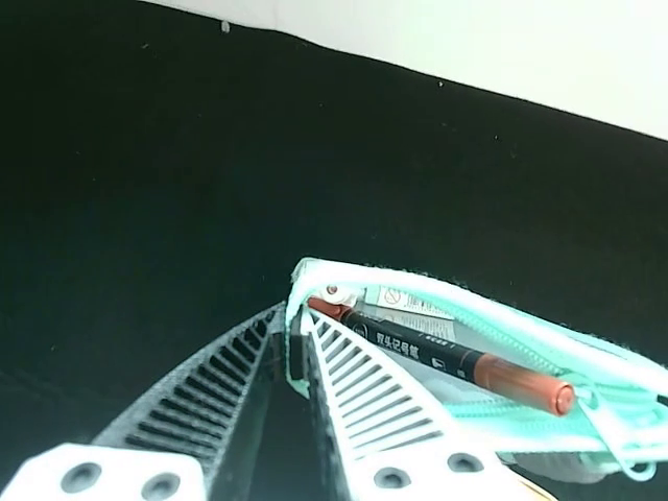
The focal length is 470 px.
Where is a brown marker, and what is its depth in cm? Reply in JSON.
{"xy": [523, 385], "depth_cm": 14.2}
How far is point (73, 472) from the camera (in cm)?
7.5
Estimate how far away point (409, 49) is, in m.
0.34
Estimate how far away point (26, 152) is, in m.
0.30
